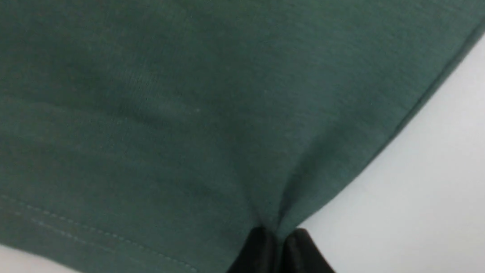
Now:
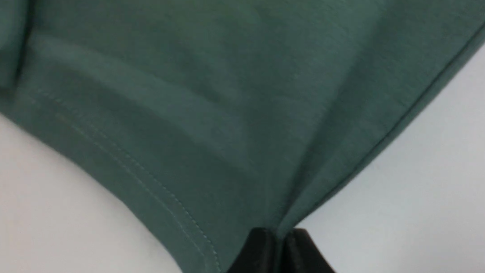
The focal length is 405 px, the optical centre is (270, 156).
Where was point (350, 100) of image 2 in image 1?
[316, 111]
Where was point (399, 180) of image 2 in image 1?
[394, 203]
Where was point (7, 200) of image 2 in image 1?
out of view
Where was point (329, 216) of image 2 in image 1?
hidden
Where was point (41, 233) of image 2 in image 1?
out of view
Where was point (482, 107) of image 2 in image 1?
out of view
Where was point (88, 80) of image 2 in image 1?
out of view
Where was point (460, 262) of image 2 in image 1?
out of view
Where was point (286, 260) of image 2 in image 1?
on the gripper
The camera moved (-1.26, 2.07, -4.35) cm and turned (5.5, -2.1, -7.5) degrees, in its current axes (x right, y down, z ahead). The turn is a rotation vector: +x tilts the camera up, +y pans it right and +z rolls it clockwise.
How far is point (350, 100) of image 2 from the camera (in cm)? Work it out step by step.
Same point in image 1: (316, 111)
Lens distortion: small
Corrected for the turn = (316, 111) rotated by (-5.5, 2.1, 7.5) degrees = (334, 157)
Parallax in y = 157 - 100 = 57 px
Pixels from centre = 157 - 156 = 1 px
Depth = (focal length · move down - pixels from centre · move ahead) / parallax = (405 · 2.07 - 1 · (-4.35)) / 57 = (838.35 - (-4.35)) / 57 = 842.7 / 57 = 14.8 cm
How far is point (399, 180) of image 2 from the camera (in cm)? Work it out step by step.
Same point in image 1: (394, 203)
Lens distortion: small
Corrected for the turn = (394, 203) rotated by (-5.5, 2.1, 7.5) degrees = (403, 261)
Parallax in y = 261 - 180 = 81 px
Pixels from centre = 261 - 156 = 105 px
Depth = (focal length · move down - pixels from centre · move ahead) / parallax = (405 · 2.07 - 105 · (-4.35)) / 81 = (838.35 - (-456.75)) / 81 = 1295.1 / 81 = 16.0 cm
